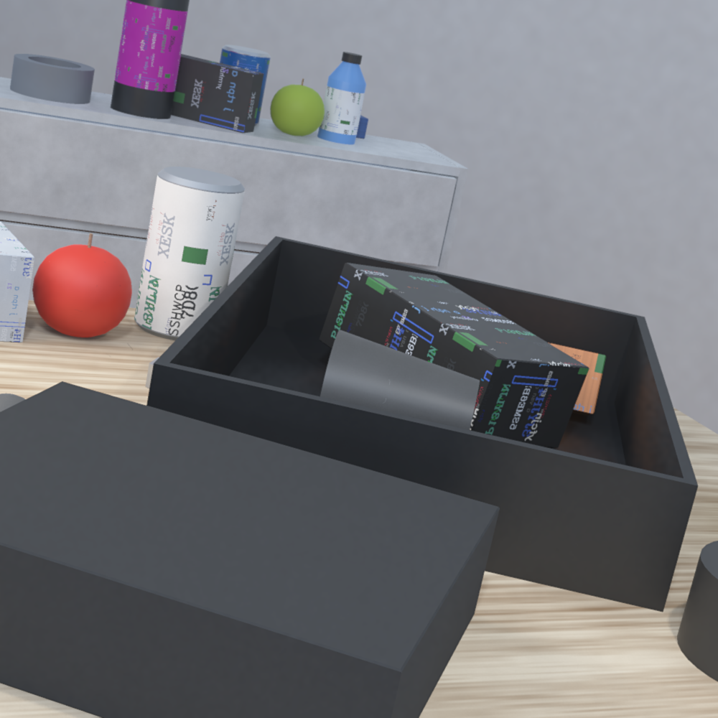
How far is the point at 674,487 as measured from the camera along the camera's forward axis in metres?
0.80

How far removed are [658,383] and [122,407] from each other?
0.38 m

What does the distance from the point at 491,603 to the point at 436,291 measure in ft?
1.20

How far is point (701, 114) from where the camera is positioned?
3.23 metres

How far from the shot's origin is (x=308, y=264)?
3.917 feet

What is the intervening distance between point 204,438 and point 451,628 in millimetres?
165

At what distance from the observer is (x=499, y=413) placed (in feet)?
3.27

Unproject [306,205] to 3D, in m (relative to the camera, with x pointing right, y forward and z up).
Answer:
(-0.077, 2.221, 0.227)

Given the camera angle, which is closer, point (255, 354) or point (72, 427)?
point (72, 427)

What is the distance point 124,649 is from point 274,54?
10.535 feet

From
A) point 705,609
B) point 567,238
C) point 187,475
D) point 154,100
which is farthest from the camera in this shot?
point 567,238

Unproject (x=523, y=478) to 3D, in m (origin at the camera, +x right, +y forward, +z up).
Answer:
(0.089, 0.807, -0.064)

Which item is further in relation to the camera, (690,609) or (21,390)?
(21,390)

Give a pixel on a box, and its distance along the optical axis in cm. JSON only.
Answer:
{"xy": [464, 343], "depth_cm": 99.7}

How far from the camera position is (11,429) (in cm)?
71.8

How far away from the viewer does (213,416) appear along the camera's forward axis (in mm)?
818

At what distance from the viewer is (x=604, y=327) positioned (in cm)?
118.0

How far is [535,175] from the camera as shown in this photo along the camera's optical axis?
342.2 cm
